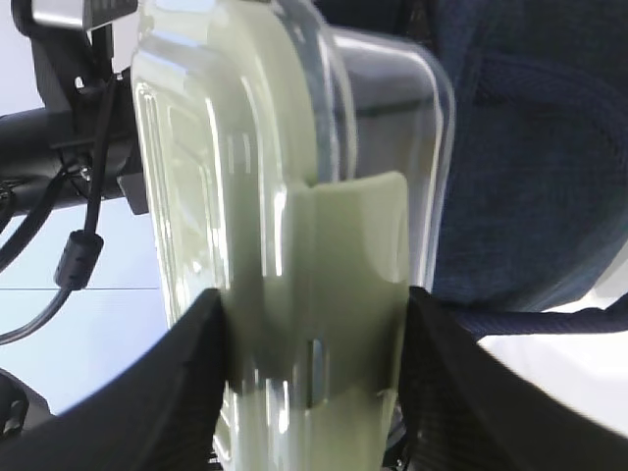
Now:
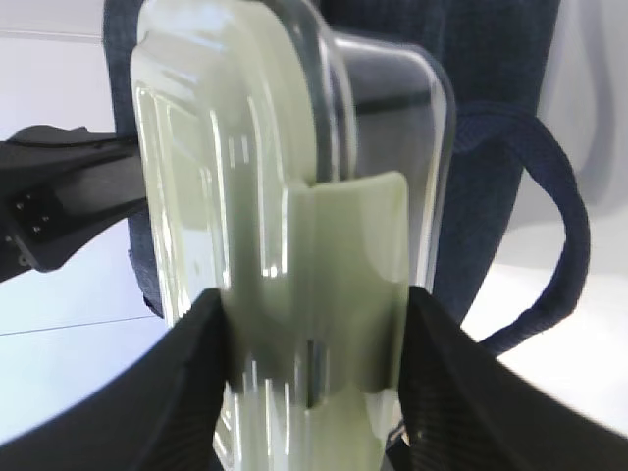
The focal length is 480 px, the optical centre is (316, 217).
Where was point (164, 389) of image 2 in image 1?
on the gripper
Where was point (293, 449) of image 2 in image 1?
moved
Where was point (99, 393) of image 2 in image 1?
on the gripper
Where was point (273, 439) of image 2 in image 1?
moved
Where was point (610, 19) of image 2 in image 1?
out of view
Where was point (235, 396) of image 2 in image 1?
moved
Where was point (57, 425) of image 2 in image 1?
on the gripper
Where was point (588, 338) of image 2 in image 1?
out of view
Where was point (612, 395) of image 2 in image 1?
out of view
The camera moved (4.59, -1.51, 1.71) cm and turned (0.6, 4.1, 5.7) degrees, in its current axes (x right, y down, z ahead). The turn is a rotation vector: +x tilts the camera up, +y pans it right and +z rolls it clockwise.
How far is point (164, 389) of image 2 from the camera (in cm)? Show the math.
Match in image 1: it moves with the camera, so can't triangulate
Estimated depth: about 7.5 cm
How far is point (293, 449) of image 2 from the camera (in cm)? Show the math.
Match in image 1: it moved, so can't triangulate
Estimated depth: about 10.7 cm
